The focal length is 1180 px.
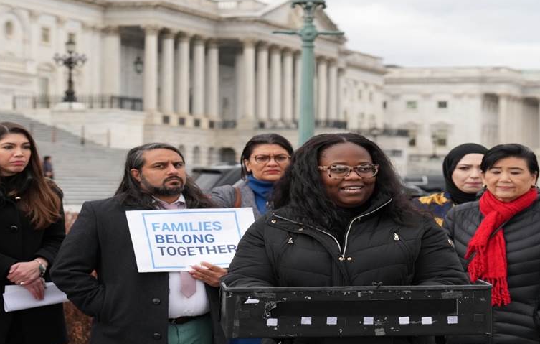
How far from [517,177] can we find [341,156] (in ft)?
6.67

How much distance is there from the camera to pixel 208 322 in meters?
6.32

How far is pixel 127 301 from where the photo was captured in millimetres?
6081

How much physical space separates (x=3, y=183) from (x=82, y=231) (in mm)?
1181

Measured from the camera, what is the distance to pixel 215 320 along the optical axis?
245 inches

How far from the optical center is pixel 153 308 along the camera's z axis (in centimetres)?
607

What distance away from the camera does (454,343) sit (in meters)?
6.42

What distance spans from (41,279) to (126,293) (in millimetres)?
1083

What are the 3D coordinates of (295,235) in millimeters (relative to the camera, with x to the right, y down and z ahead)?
(104, 253, 4748)

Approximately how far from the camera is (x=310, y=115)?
16.7 meters

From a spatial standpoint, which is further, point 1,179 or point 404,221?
point 1,179

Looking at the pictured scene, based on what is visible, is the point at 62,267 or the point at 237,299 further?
the point at 62,267

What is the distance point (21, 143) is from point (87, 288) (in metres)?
1.32

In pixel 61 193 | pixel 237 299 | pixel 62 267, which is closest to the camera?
pixel 237 299

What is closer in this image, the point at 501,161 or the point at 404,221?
the point at 404,221

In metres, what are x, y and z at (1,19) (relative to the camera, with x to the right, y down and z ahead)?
(-16.19, -9.22, 71.62)

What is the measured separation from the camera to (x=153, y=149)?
6405 millimetres

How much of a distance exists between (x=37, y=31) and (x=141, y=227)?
232ft

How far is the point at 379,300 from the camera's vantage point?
4370 millimetres

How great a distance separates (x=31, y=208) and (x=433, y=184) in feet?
131

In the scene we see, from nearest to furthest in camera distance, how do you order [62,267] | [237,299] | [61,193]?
[237,299]
[62,267]
[61,193]

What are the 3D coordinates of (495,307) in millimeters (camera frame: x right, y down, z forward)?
(1226, 732, 6417)

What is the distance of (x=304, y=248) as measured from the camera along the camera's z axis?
470 centimetres
